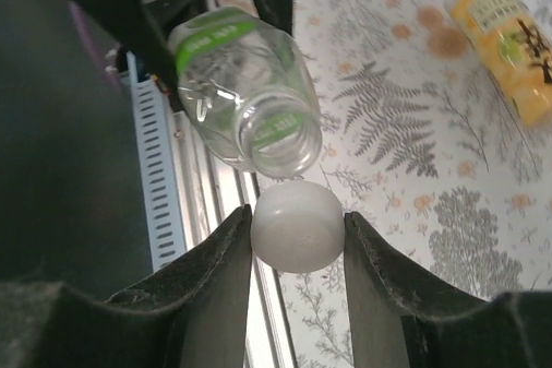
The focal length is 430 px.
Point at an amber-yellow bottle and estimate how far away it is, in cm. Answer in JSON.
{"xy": [516, 50], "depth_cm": 42.0}
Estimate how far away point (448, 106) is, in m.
0.476
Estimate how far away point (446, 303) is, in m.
0.072
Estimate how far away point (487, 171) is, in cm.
44.6
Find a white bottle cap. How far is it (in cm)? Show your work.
Pixel: (297, 225)
Edge pixels: (297, 180), (297, 273)
Span in pixels = 273 − 180 = 93 px
Physical span ≈ 3.0 cm
Distance from the camera = focal length × physical span ÷ span in pixels = 430 × 3.0 ÷ 93 = 13.9 cm
